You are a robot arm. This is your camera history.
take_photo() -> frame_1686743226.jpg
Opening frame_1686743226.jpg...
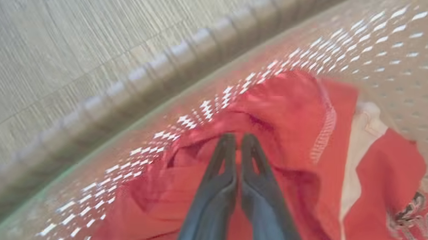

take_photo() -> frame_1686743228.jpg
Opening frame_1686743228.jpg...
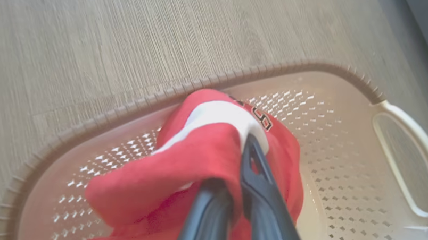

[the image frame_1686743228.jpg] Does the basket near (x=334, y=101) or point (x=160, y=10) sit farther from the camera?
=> Point (x=160, y=10).
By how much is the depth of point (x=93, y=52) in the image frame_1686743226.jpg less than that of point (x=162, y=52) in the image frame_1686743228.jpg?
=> 12.6 centimeters.
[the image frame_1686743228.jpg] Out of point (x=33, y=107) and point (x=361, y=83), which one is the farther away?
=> Point (x=33, y=107).
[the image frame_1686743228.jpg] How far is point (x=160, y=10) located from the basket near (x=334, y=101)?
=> 26.3 centimeters.
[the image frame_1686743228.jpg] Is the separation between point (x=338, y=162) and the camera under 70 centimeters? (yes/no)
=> Yes.
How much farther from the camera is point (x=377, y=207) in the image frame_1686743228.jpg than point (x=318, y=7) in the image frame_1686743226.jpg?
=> 16.8 centimeters.
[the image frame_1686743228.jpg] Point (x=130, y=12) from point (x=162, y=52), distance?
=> 6.8 centimeters.
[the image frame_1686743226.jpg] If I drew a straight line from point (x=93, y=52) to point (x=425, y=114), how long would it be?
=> 26.7 centimeters.
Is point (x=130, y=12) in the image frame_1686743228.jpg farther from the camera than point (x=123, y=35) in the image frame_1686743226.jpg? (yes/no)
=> Yes.
